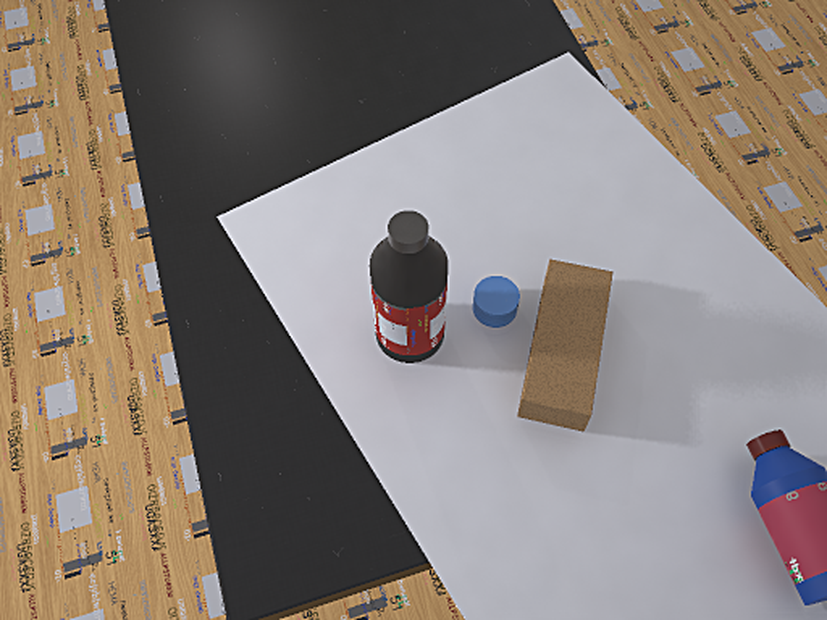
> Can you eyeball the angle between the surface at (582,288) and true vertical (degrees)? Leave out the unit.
90
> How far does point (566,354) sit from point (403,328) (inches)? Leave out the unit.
5.5
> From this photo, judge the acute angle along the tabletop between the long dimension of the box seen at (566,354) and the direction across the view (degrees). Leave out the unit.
76
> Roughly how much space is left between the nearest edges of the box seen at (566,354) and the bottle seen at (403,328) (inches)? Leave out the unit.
3.1
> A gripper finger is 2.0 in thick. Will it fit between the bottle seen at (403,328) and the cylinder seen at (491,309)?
No.
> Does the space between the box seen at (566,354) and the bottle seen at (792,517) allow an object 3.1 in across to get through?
Yes.
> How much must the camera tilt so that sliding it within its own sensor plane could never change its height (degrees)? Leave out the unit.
30
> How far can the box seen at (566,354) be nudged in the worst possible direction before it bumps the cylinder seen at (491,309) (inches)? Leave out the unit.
0.7
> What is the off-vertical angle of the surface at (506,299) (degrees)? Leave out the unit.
89
